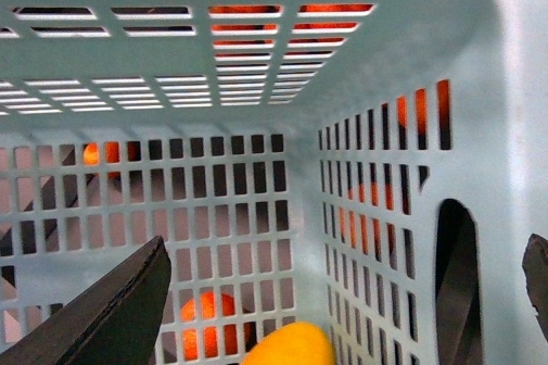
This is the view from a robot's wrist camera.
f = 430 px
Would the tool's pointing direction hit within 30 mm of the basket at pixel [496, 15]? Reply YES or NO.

NO

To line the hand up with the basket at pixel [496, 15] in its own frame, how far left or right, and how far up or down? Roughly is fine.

You'd move 5 cm to the right and 4 cm up.

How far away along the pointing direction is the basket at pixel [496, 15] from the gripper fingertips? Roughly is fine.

It's 6 cm.

